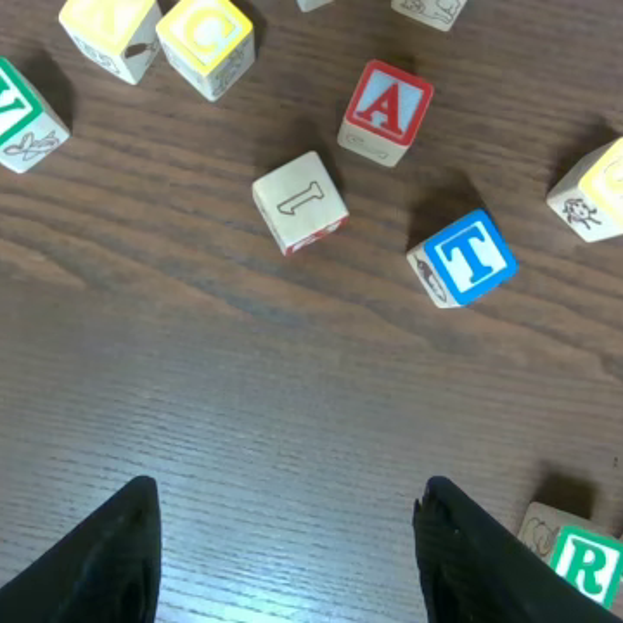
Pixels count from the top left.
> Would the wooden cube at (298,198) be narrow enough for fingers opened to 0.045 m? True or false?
true
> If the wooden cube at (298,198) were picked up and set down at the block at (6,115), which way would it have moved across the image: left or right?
left
